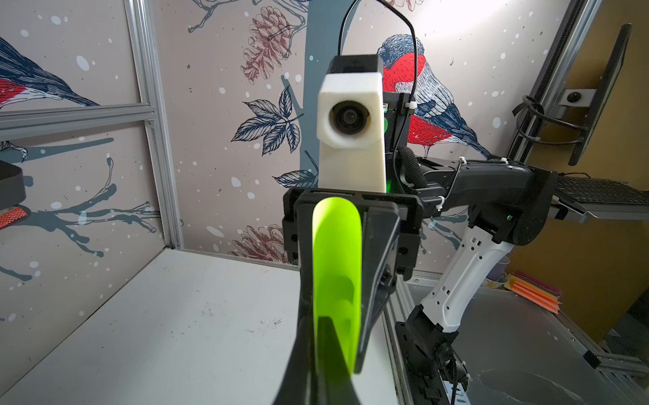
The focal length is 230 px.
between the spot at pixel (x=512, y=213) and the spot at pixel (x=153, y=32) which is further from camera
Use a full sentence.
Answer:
Comparing how far the spot at pixel (x=512, y=213) and the spot at pixel (x=153, y=32) are from the camera, the farther is the spot at pixel (x=153, y=32).
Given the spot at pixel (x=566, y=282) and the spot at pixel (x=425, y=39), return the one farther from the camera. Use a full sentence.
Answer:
Of the two, the spot at pixel (x=566, y=282) and the spot at pixel (x=425, y=39), the farther is the spot at pixel (x=566, y=282).
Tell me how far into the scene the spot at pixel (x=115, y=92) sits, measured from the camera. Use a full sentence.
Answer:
The distance from the camera to the spot at pixel (x=115, y=92) is 22 inches.
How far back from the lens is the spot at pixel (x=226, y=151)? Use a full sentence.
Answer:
The spot at pixel (x=226, y=151) is at a depth of 27 inches.
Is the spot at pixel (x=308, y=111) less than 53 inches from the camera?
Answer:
Yes.
